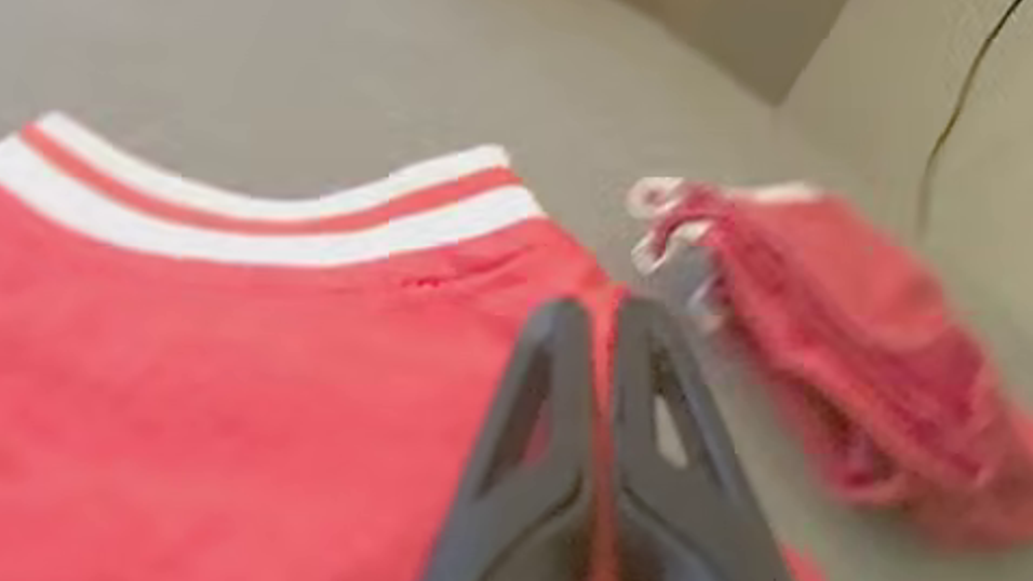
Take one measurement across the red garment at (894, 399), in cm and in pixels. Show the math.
True size ≈ 16.3 cm
Edge pixels: (717, 186), (1014, 543)
Apparent size = √((1014 - 717)² + (543 - 186)²) = 464 px
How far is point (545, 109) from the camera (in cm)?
45.9
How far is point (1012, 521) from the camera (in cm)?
36.3
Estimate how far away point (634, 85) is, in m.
0.54
